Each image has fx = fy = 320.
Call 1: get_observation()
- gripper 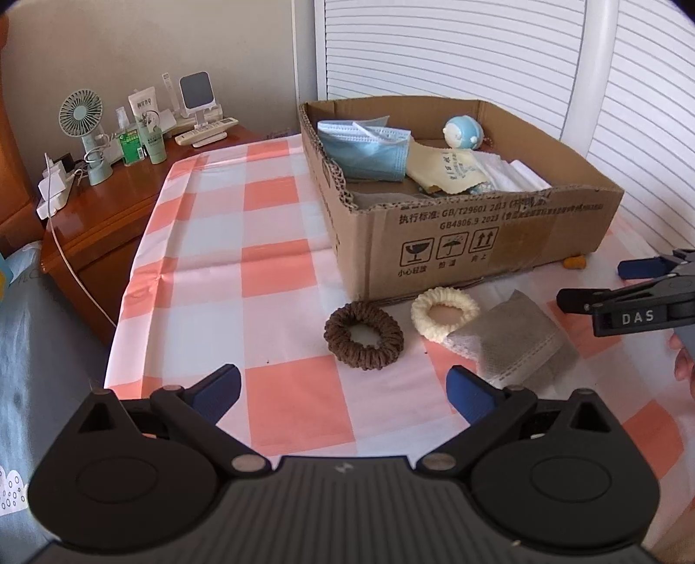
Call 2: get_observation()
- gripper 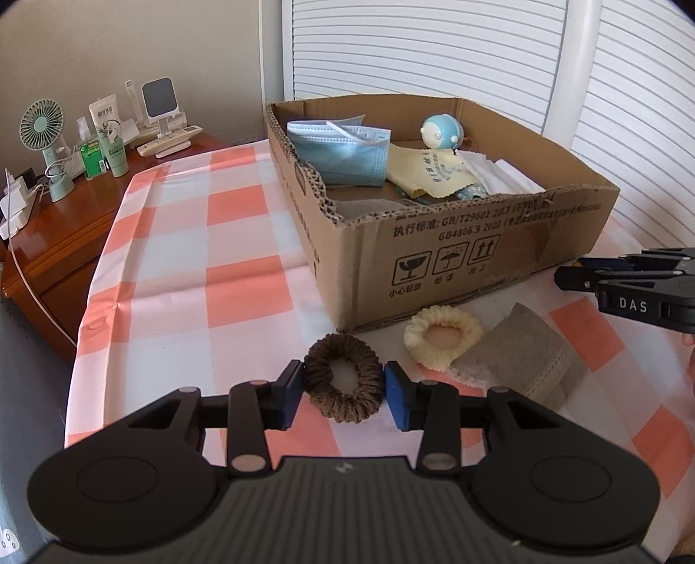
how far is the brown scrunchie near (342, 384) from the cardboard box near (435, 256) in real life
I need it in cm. 7.8cm.
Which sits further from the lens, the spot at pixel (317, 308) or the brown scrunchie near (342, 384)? The spot at pixel (317, 308).
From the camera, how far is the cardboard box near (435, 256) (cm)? 15.9cm.
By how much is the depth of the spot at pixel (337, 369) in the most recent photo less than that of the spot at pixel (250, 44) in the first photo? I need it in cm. 52.7cm.
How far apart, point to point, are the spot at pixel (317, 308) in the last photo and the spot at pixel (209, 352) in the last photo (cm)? 7.1cm.
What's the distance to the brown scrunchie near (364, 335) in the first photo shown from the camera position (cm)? 19.7cm.
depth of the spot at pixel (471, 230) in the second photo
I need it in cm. 15.4cm.
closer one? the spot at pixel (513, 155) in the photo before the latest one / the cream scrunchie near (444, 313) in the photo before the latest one The cream scrunchie near (444, 313) in the photo before the latest one.
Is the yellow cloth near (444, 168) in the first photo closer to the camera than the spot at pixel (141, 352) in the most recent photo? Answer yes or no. No.
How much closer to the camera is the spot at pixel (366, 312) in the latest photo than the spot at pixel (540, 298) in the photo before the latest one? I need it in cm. 4.6cm.
